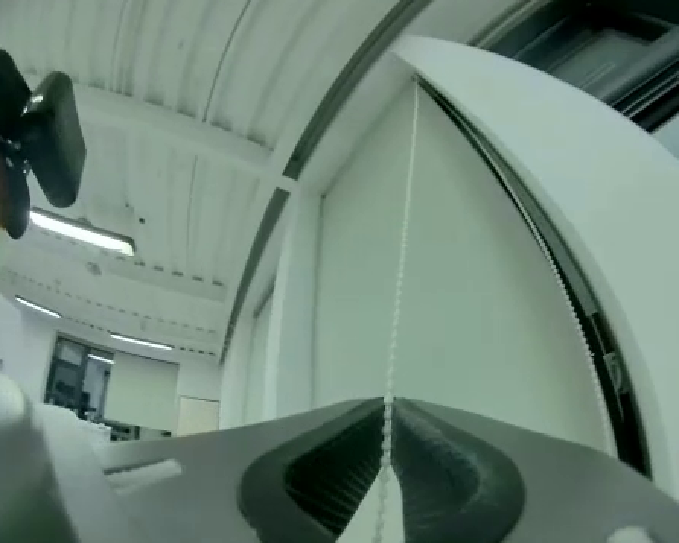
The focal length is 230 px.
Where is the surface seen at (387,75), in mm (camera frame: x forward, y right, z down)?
(722, 141, -756)

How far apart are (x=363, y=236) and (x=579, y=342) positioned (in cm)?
57.3

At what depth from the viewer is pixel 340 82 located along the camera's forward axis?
3.001ft

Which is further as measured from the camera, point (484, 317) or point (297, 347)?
point (297, 347)

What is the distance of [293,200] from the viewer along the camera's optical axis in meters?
1.23

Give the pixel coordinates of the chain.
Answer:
(402, 257)

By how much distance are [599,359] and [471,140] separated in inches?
16.71

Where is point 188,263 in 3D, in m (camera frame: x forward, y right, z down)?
(2.160, -1.492, -0.089)

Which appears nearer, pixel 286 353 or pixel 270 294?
pixel 286 353

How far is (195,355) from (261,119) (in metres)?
5.11

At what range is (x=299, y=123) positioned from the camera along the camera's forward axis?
1.00 meters

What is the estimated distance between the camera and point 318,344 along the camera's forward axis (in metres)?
0.73

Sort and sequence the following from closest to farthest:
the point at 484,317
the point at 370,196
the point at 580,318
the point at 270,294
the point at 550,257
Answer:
the point at 580,318 < the point at 550,257 < the point at 484,317 < the point at 370,196 < the point at 270,294

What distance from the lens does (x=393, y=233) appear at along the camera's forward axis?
1.702 ft

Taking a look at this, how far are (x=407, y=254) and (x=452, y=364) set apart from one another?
0.783ft

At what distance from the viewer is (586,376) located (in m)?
0.12

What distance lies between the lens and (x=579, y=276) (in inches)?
6.16

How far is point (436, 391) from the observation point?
0.917 feet
